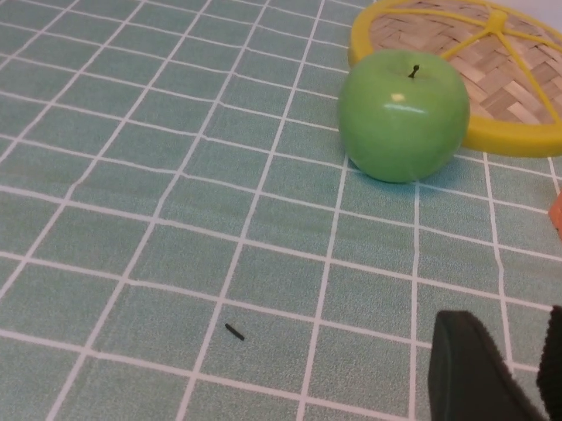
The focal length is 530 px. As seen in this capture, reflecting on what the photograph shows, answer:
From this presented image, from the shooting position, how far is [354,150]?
1.014 feet

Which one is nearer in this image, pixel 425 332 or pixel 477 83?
pixel 425 332

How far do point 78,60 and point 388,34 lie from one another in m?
0.230

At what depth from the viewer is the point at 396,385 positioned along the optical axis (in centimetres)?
23.4

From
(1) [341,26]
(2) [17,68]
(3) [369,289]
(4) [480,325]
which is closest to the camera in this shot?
(4) [480,325]

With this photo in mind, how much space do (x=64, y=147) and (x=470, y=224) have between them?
0.244m

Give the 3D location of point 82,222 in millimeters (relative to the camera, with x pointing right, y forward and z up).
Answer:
(-101, 278, -6)

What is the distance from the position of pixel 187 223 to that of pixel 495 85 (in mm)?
246

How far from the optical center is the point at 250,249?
0.913ft

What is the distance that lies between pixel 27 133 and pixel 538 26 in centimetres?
40.6

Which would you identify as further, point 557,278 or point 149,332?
point 557,278

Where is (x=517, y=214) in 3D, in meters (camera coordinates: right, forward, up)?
(0.148, 0.324, -0.003)

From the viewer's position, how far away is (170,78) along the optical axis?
0.377 meters

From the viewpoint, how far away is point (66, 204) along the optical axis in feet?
0.934

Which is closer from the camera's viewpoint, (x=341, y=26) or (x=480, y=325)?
(x=480, y=325)

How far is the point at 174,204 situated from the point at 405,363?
0.147 meters

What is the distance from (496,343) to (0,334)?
0.226m

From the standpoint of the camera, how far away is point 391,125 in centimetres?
28.6

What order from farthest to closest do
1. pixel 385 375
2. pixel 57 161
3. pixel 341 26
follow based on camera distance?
1. pixel 341 26
2. pixel 57 161
3. pixel 385 375

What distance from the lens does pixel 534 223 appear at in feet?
1.053

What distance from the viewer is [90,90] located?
1.170ft

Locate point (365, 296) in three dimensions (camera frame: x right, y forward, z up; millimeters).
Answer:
(43, 266, -44)

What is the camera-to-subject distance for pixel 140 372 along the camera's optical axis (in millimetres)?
225
